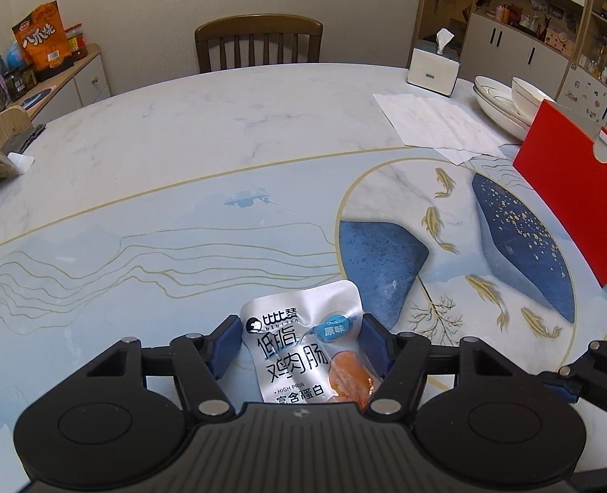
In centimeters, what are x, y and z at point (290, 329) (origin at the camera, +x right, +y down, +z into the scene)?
(-0.7, 4.3, 14.7)

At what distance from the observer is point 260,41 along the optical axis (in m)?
0.89

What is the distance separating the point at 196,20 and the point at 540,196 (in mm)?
1107

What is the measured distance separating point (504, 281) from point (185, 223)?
26.0cm

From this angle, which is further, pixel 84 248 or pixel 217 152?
pixel 217 152

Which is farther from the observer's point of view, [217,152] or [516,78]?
[516,78]

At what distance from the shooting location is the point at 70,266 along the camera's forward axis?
0.601 ft

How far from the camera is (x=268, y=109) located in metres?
0.34

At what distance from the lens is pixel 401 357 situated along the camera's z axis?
8.5 cm

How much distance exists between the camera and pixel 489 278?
0.651ft

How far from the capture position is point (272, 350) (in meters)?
0.14

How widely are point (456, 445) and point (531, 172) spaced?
1.254 ft

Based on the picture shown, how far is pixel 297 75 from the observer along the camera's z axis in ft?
1.38

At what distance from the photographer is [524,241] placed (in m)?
0.23

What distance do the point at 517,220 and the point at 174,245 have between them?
0.32m

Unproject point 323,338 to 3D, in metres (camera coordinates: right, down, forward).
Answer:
(0.010, 0.047, 0.144)

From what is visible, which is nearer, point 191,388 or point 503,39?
point 191,388
